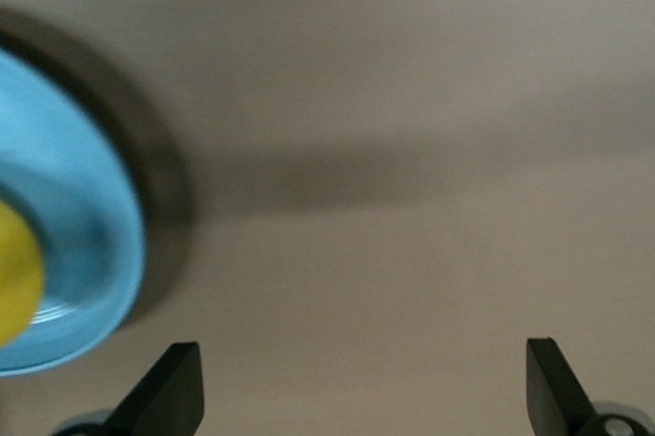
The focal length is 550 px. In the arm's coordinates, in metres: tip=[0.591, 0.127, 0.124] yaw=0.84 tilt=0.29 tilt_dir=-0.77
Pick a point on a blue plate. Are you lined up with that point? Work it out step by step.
Blue plate: at (87, 194)
Spot straight below the gripper: (380, 165)
Offset right in the image ~ -0.149 m
Offset up in the image ~ -0.011 m
Image right, in the arm's axes = (cos(yaw), sin(yaw)) = (cos(0.84), sin(0.84)) = (0.667, 0.745)
Image up, in the arm's axes = (-sin(yaw), cos(yaw)) = (-0.745, 0.667)
Move = offset right * image right + offset up * image up = -0.149 * (0.667, 0.745) + (-0.011) * (-0.745, 0.667) = (-0.091, -0.118) m
Goal = tip + move = (0.591, 0.127) + (-0.091, -0.118) = (0.500, 0.009) m
Length of the move = sqrt((-0.091)**2 + (-0.118)**2) = 0.149 m
Lined up (within 0.02 m)? 0.149 >= 0.02, so no
